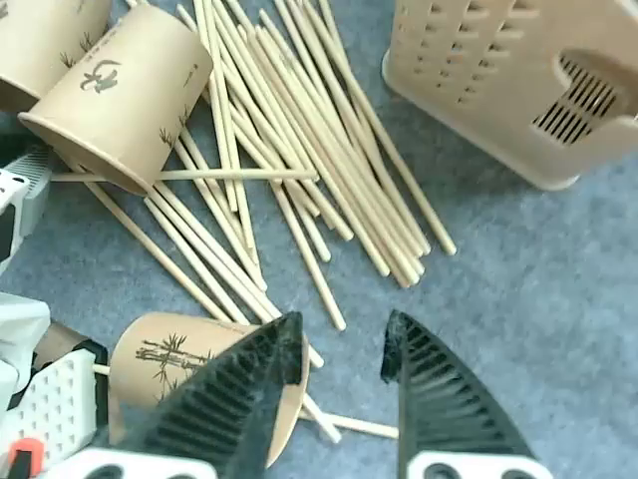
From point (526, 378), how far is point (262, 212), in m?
0.192 m

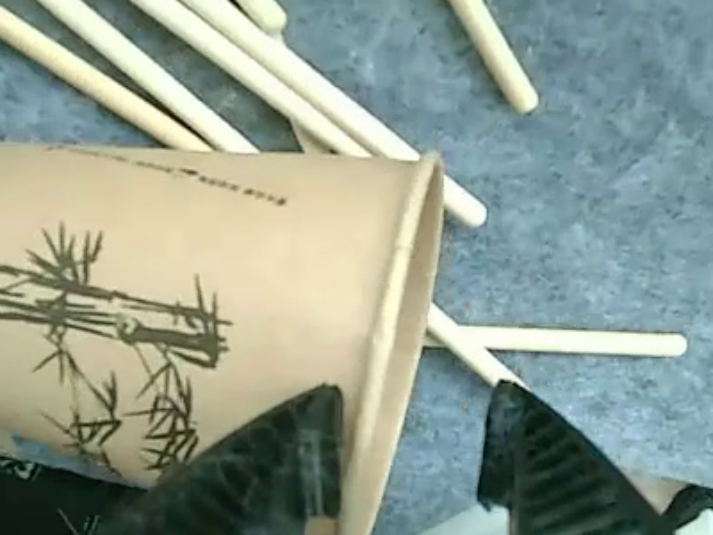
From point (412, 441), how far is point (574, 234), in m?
0.068 m

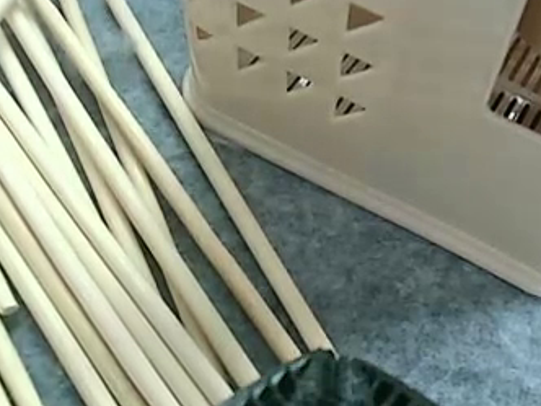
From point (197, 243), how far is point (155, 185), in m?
0.023 m

